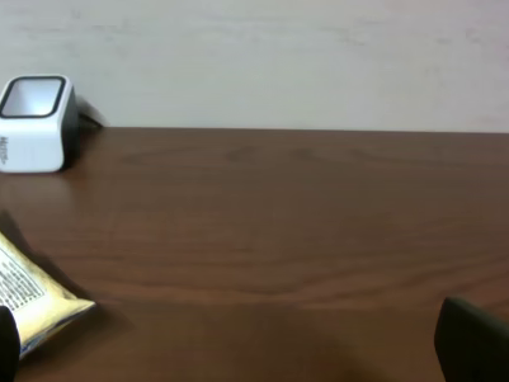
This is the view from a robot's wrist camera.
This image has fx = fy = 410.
How far should the end effector advance along its axis to be level with the white barcode scanner at (x=32, y=128)? Use cm. Round it.
I'd say 38 cm.
sideways offset the white barcode scanner at (x=32, y=128) vs gripper
Use cm. Round it.
Something like 21 cm to the left.
